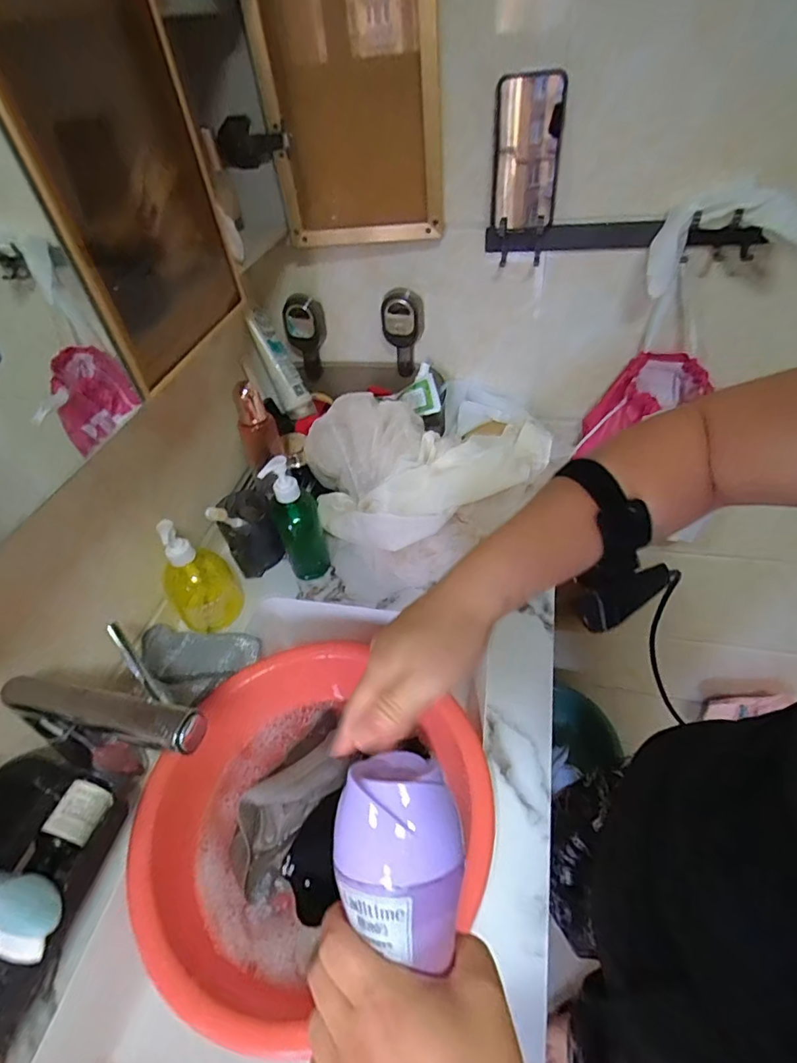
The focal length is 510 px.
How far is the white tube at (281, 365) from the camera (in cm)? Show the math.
Edge pixels: (253, 311), (304, 418)
True size ≈ 20.0 cm
Size in the image = √((304 - 253)² + (418 - 311)²) = 119 px
Depth = focal length · true size / size in the image = 510 · 20.0 / 119 = 85.7 cm
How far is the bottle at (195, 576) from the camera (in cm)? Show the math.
Edge pixels: (158, 523), (229, 626)
True size ≈ 16.3 cm
Size in the image = √((229 - 158)² + (626 - 523)²) = 125 px
Depth = focal length · true size / size in the image = 510 · 16.3 / 125 = 66.5 cm
